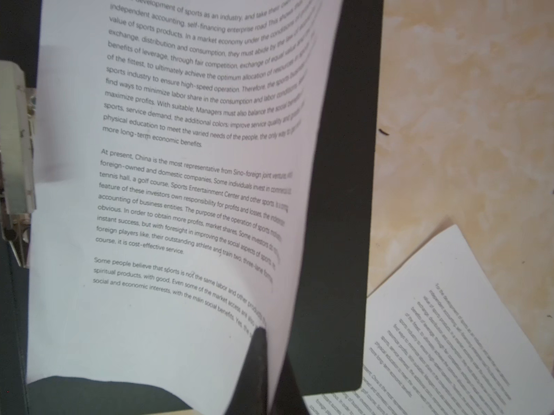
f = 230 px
Let me know the depth of the point at (521, 138).
Answer: The z-distance from the camera to the point at (521, 138) is 7.4 in.
What is the distance between the camera and the point at (58, 120)?
Answer: The distance between the camera and the point at (58, 120) comes out to 5.0 in.
Roughly how far is the point at (459, 218) from the point at (521, 138) in the actual scene?
Answer: A straight line from the point at (459, 218) to the point at (521, 138) would be 2.9 in long.
